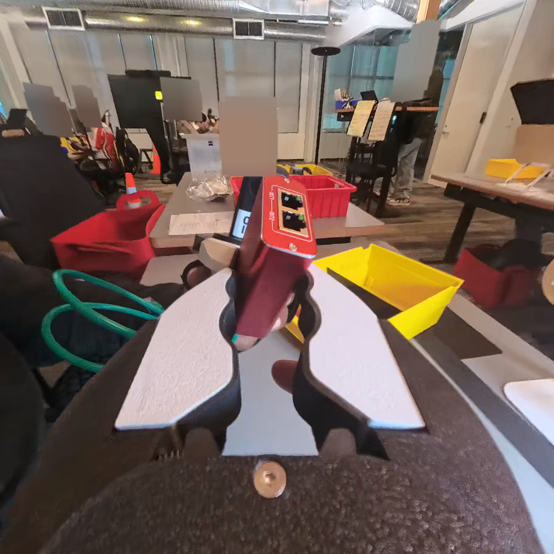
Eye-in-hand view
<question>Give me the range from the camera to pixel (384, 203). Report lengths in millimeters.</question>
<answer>3573</answer>
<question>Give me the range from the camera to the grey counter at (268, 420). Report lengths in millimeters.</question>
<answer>365</answer>
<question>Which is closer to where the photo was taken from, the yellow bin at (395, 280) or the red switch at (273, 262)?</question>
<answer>red switch</answer>
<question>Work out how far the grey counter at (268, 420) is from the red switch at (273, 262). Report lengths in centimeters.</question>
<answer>32.5</answer>
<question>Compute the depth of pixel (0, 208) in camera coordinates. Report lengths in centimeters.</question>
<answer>58.7</answer>
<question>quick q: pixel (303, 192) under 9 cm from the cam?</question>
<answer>No</answer>
